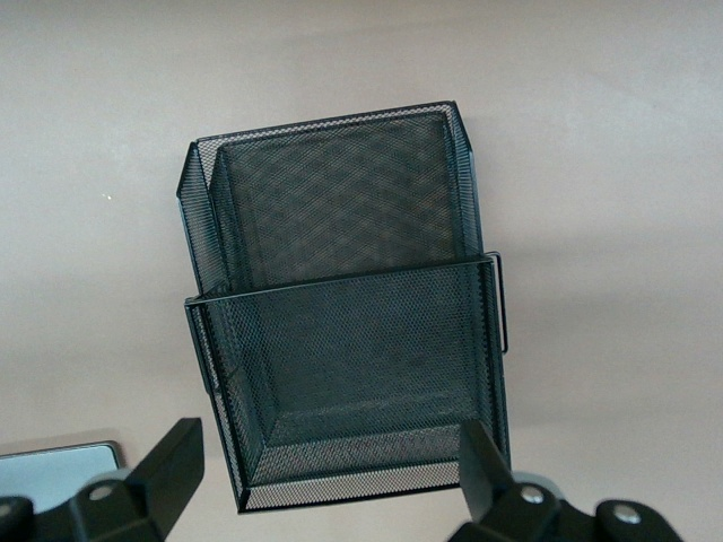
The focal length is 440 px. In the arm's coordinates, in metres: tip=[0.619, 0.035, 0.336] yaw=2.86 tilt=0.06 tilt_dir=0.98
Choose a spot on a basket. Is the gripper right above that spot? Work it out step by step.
Basket: pixel (345, 316)
Where the gripper would land: (357, 273)
Gap right in the image: about -0.015 m
Gap up in the image: about -0.050 m
Image right, in the arm's axes = (cos(yaw), sin(yaw)) = (cos(2.86), sin(2.86)) = (-0.961, 0.278)
Image up, in the arm's axes = (-sin(yaw), cos(yaw)) = (-0.278, -0.961)
Move = gap right * image right + gap up * image up = -0.015 * (-0.961, 0.278) + (-0.050) * (-0.278, -0.961) = (0.028, 0.044) m
Goal = tip + move = (0.619, 0.035) + (0.028, 0.044) = (0.647, 0.079) m
Distance to move = sqrt(0.028^2 + 0.044^2) = 0.052 m
Lined up (within 0.02 m)? 0.052 >= 0.02, so no
